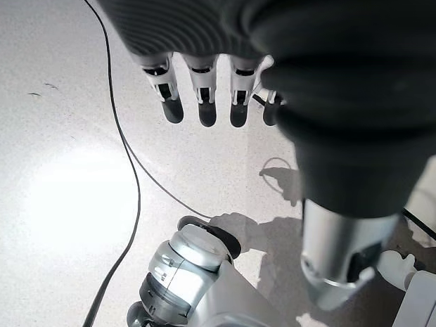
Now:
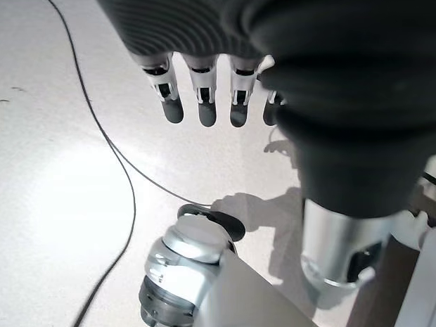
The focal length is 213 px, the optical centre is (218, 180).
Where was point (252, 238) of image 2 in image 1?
[246, 258]
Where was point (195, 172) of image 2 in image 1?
[201, 186]
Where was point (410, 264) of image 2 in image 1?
[393, 308]
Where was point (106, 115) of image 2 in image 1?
[128, 122]
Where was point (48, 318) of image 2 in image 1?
[33, 310]
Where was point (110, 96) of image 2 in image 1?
[134, 106]
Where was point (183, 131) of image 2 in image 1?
[197, 147]
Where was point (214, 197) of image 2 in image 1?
[215, 213]
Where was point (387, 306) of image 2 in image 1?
out of view
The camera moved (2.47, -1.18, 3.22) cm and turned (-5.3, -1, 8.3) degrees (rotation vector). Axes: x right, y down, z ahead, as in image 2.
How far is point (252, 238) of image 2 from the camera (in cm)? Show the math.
Match in image 1: (246, 258)
Lens distortion: small
With the camera's turn undone = (246, 258) rotated by (5.3, 1, -8.3) degrees = (258, 232)
Disparity in x = 258 - 252 = 6 px, too small to triangulate
Depth ≈ 60.5 cm
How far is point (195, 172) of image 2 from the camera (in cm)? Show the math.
Match in image 1: (201, 186)
Lens distortion: small
With the camera's turn undone = (201, 186) rotated by (5.3, 1, -8.3) degrees = (204, 168)
Disparity in x = 204 - 195 = 9 px, too small to triangulate
Depth ≈ 60.0 cm
